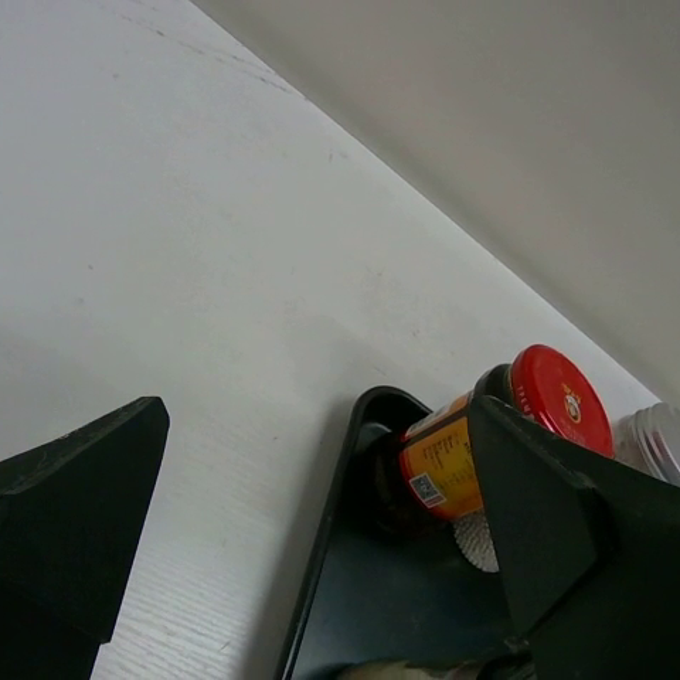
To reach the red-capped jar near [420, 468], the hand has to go right.
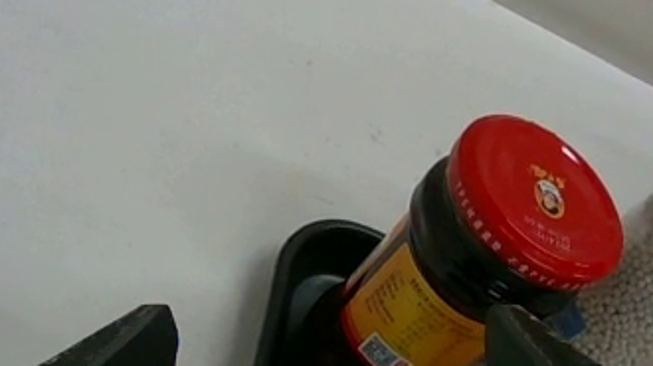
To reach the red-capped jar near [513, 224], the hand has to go right.
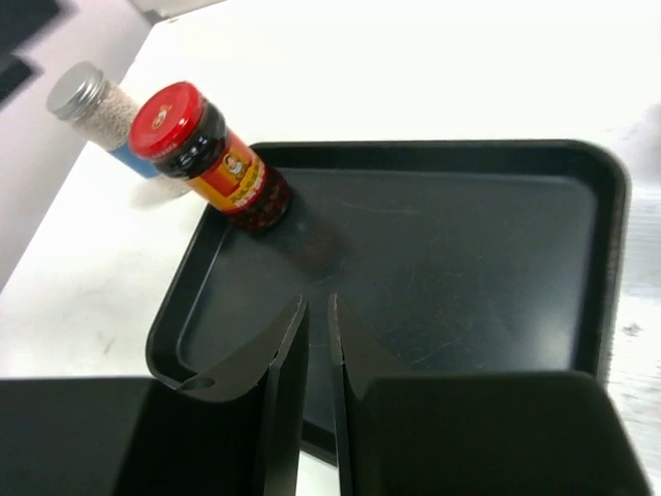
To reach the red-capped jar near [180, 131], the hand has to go left.
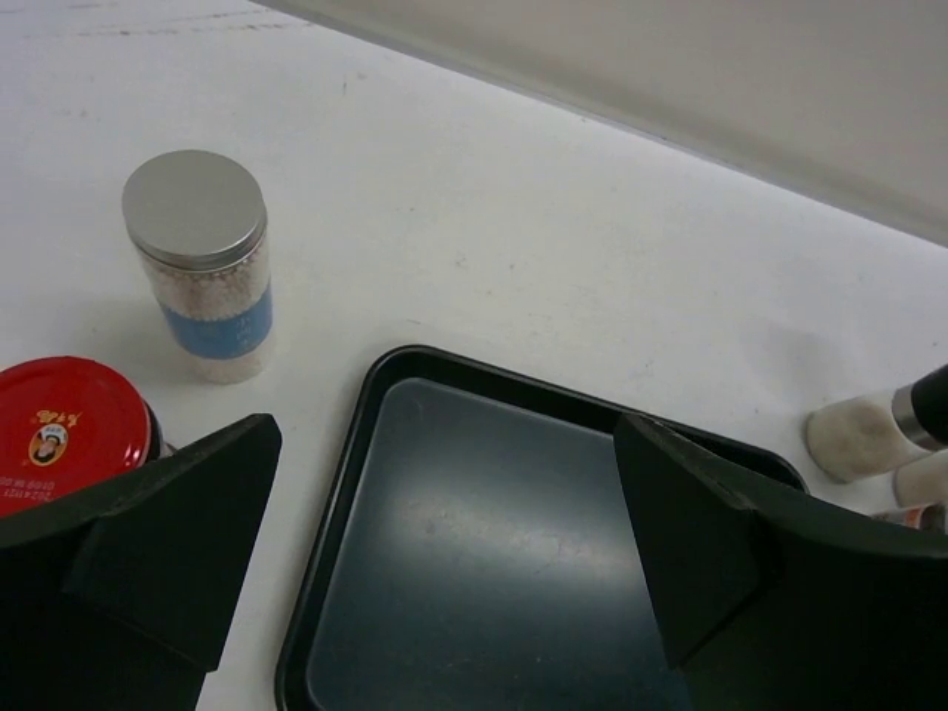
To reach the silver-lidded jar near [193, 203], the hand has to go left.
